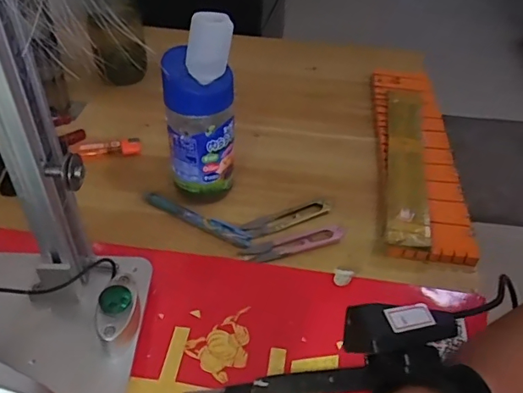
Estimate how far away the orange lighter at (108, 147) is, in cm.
56.6
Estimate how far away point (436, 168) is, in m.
0.57
